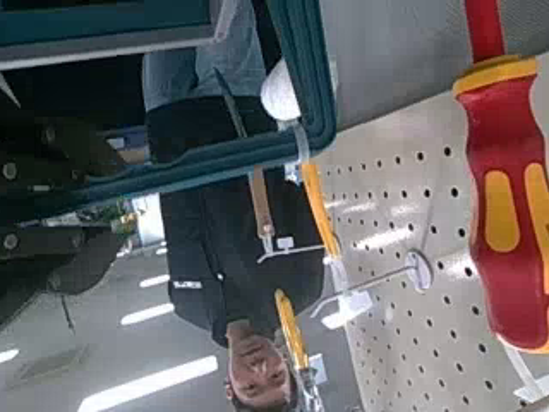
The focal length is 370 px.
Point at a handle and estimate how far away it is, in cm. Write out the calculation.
Pixel: (524, 249)
Endpoints: (481, 63), (547, 353)
Apparent size = √((547 − 481)² + (353 − 63)²) = 297 px
Actual size ≈ 9.7 cm
Depth = focal length × actual size ÷ apparent size = 370 × 9.7 ÷ 297 = 12.1 cm
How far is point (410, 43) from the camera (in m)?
0.311
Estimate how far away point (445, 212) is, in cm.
27.0
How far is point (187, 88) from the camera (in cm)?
99.7
